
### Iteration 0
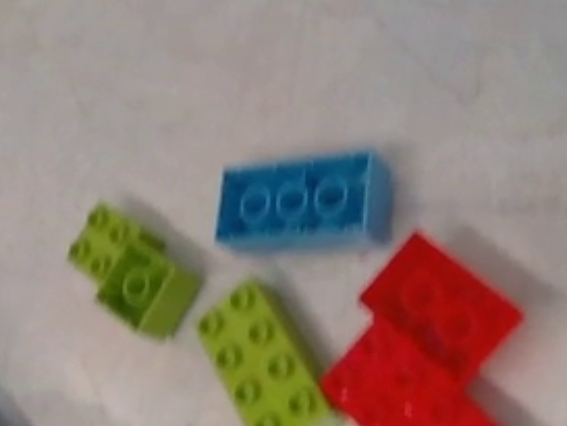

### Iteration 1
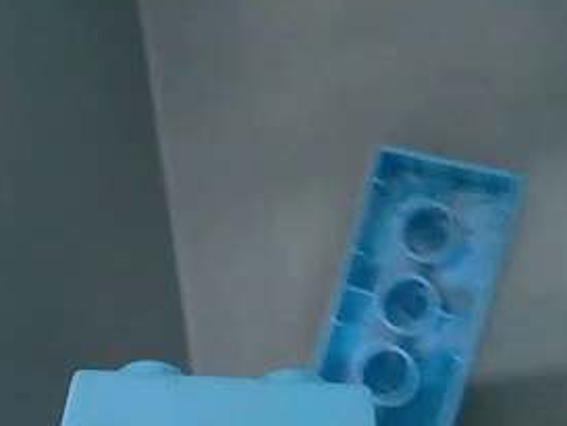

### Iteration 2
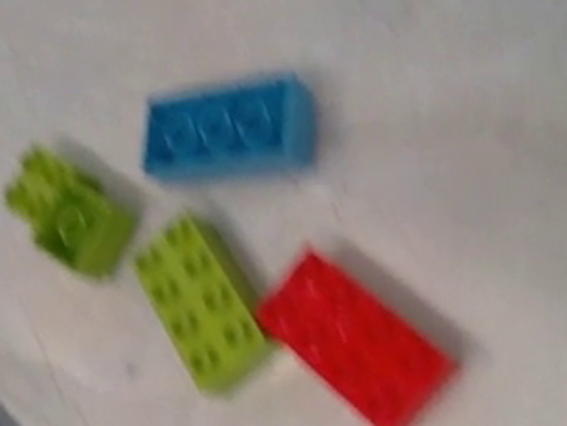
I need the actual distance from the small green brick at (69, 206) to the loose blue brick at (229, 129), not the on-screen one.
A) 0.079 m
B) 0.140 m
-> A) 0.079 m
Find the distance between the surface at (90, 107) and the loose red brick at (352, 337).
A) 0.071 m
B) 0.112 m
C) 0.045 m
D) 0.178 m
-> D) 0.178 m
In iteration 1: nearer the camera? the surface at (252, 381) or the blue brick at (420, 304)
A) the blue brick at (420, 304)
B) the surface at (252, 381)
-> B) the surface at (252, 381)
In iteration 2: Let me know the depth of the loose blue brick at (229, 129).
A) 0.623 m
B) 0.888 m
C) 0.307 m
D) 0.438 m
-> C) 0.307 m
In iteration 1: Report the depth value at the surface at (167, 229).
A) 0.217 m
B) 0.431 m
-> A) 0.217 m
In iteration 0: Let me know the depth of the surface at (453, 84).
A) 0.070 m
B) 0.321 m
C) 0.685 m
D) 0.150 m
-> B) 0.321 m
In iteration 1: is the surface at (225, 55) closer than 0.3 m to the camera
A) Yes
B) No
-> A) Yes
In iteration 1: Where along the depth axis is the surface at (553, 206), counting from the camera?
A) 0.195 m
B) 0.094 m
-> A) 0.195 m
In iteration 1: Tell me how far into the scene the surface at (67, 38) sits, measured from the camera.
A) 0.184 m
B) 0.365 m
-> A) 0.184 m
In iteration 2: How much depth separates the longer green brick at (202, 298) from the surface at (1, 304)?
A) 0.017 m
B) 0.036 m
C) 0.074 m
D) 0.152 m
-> C) 0.074 m
